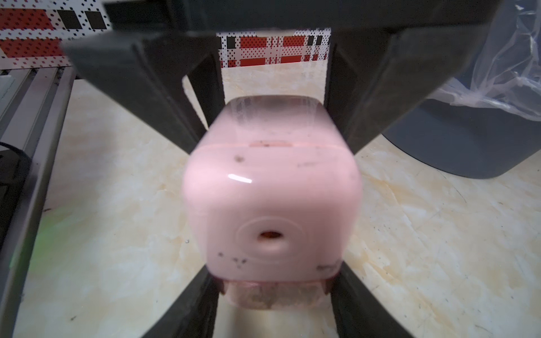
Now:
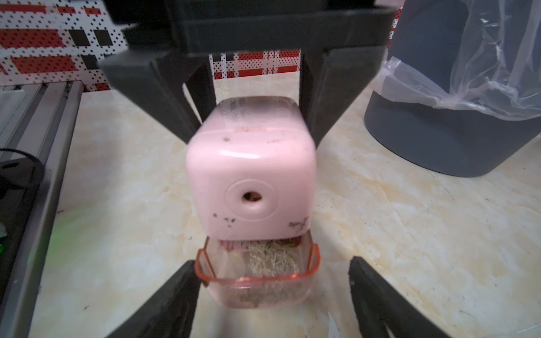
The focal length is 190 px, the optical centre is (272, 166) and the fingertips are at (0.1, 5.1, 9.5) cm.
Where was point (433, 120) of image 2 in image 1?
[446, 117]
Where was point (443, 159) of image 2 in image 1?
[456, 159]
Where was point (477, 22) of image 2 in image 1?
[511, 10]
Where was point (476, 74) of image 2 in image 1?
[503, 69]
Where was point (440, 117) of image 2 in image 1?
[455, 114]
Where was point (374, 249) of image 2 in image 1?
[384, 255]
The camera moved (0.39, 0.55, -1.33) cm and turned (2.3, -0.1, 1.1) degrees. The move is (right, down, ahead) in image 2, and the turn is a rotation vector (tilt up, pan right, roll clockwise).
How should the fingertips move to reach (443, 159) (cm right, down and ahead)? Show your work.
Match in image 1: (456, 159)
Lens distortion: small
Corrected for the turn = (456, 159) rotated by (-2.3, 0.1, -1.1) degrees = (456, 163)
Parallax in x = 456 - 443 = 13 px
Pixels from centre = 456 - 272 = 184 px
Depth = (focal length × move right - pixels from centre × move ahead) / parallax = (190 × 0.39 - 184 × (-1.33)) / 13 = (74.1 - (-244.72)) / 13 = 318.82 / 13 = 24.5 cm
Right of the camera ≈ 22.2 cm
Down from the camera ≈ -0.9 cm
Offset = (right, down, depth) - fingertips = (22.2, -0.9, 24.5) - (0.1, 5.1, 9.5) = (22.1, -6.0, 15.0) cm
Would the fingertips close on that exact spot? no
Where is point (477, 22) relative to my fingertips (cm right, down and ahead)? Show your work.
Match in image 1: (511, 10)
Lens distortion: small
Corrected for the turn = (511, 10) rotated by (-2.3, 0.1, -1.1) degrees = (501, 18)
Parallax in x = 501 - 477 = 24 px
Pixels from centre = 501 - 272 = 229 px
Depth = (focal length × move right - pixels from centre × move ahead) / parallax = (190 × 0.39 - 229 × (-1.33)) / 24 = (74.1 - (-304.57)) / 24 = 378.67 / 24 = 15.8 cm
Right of the camera ≈ 17.2 cm
Down from the camera ≈ -11.2 cm
Offset = (right, down, depth) - fingertips = (17.2, -11.2, 15.8) - (0.1, 5.1, 9.5) = (17.1, -16.3, 6.3) cm
Would the fingertips close on that exact spot? no
